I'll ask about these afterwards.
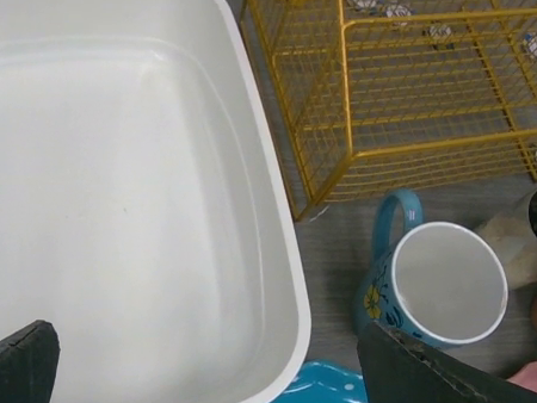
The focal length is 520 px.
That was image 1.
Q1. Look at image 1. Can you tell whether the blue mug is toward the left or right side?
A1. right

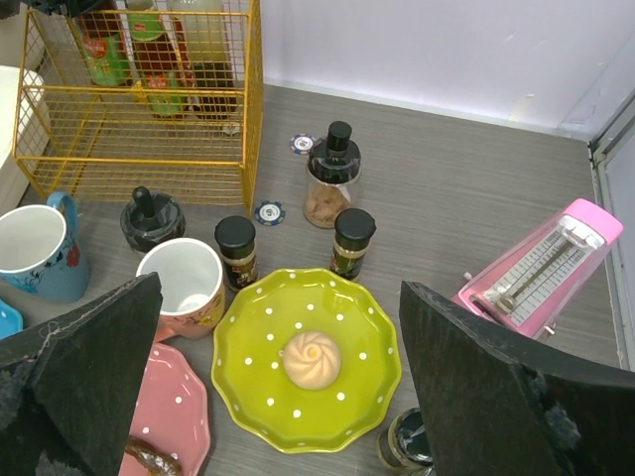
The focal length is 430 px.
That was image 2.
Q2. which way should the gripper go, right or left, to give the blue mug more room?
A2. right

